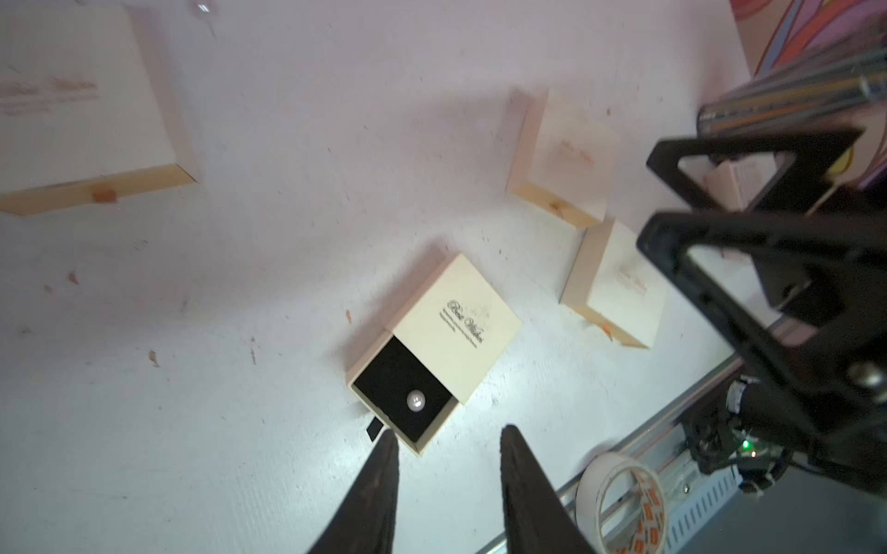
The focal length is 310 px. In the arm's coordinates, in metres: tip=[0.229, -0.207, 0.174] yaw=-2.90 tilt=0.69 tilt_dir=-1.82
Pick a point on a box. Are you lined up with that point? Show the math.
Box: pixel (439, 347)
Spot straight below the gripper: (374, 371)
Error right in the image: about 0.045 m
Error up in the image: about 0.016 m
Image right, in the arm's axes = (cos(yaw), sin(yaw)) = (cos(-2.90), sin(-2.90)) = (-0.971, -0.239)
Image up, in the arm's axes = (-sin(yaw), cos(yaw)) = (0.239, -0.971)
Move = error right * image right + error up * image up = 0.045 * (-0.971, -0.239) + 0.016 * (0.239, -0.971) = (-0.040, -0.026) m
New position = tip + move = (0.229, -0.207) + (-0.040, -0.026) = (0.189, -0.233) m
Length of the move = sqrt((-0.040)^2 + (-0.026)^2) = 0.048 m
Lined up (within 0.02 m)? 0.048 >= 0.02, so no
